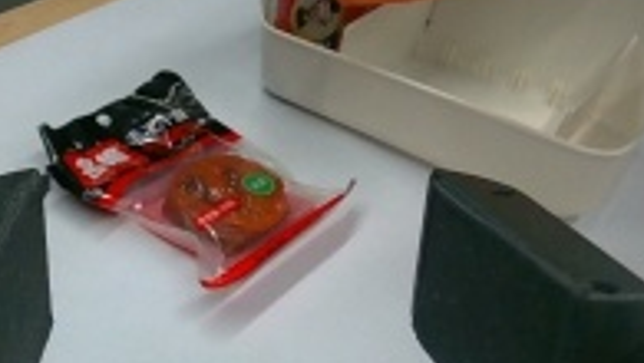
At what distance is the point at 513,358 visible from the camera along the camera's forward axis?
0.298 feet

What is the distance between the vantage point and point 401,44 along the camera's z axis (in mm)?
521

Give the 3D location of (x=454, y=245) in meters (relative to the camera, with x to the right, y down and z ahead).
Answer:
(0.018, 0.009, 0.104)

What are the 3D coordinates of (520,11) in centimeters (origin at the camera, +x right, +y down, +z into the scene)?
(12.4, -10.8, 50.6)

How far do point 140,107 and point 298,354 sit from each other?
18.7cm

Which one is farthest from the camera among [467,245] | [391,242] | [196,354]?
[391,242]

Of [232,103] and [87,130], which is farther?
[232,103]

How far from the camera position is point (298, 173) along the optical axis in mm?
420

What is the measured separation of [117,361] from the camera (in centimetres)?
28.9

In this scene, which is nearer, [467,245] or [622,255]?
[467,245]

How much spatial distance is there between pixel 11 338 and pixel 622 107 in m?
0.447

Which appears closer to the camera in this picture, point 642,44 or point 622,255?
point 622,255

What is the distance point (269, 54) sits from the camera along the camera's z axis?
1.501 ft

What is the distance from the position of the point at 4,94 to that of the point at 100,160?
106 millimetres

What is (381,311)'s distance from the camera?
34.3cm

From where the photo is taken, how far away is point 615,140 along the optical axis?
453 mm

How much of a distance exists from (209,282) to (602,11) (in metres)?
0.311

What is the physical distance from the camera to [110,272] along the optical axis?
12.95 inches

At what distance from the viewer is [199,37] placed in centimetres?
53.8

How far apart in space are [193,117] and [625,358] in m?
0.368

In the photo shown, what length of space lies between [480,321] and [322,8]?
369 mm

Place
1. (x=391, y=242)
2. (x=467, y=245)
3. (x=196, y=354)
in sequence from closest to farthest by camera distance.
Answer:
(x=467, y=245) < (x=196, y=354) < (x=391, y=242)

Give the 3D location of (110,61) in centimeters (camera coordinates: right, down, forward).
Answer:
(-14.6, -8.4, 48.8)
